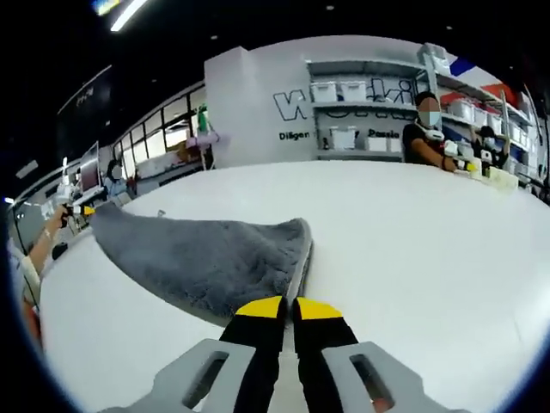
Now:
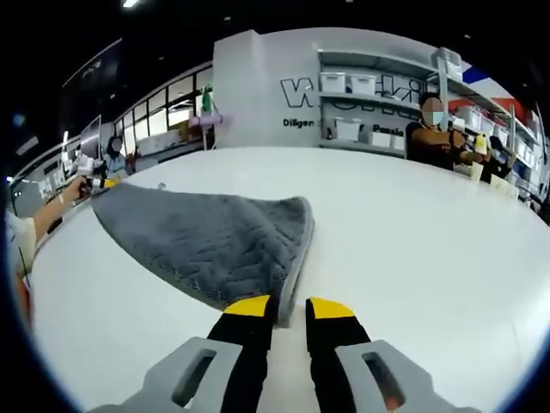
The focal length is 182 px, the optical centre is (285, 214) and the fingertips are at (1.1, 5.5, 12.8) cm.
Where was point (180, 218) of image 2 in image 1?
[183, 244]
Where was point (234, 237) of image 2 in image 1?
[238, 258]
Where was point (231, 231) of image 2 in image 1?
[235, 253]
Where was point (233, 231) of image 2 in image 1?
[236, 253]
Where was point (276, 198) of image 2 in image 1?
[275, 222]
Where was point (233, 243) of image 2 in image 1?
[238, 264]
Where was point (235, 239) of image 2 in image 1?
[240, 260]
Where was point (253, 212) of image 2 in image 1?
[254, 235]
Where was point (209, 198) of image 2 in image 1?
[210, 224]
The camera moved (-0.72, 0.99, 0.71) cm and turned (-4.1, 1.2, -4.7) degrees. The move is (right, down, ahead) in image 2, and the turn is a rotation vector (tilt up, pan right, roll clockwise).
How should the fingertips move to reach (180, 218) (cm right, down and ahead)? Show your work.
Same point in image 1: (183, 244)
Lens distortion: too large to triangulate
Estimated depth ≈ 21.6 cm
Right of the camera ≈ -14.2 cm
Down from the camera ≈ 0.5 cm
From the fingertips = (right, down, depth) − fingertips = (-14.2, 0.5, 21.6) − (1.1, 5.5, 12.8) = (-15.3, -5.0, 8.8) cm
Between the fingers? no
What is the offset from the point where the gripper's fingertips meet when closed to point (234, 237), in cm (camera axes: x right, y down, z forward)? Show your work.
Same point in image 1: (238, 258)
Lens distortion: small
With the camera's turn undone = (238, 258) rotated by (4.1, -1.2, 4.7) degrees = (232, 241)
Shift in y = 241 − 237 = 4 px, too small to triangulate
Estimated depth ≈ 17.8 cm
Right of the camera ≈ -5.2 cm
Down from the camera ≈ 2.3 cm
From the fingertips = (right, down, depth) − fingertips = (-5.2, 2.3, 17.8) − (1.1, 5.5, 12.8) = (-6.3, -3.2, 5.0) cm
Between the fingers? no
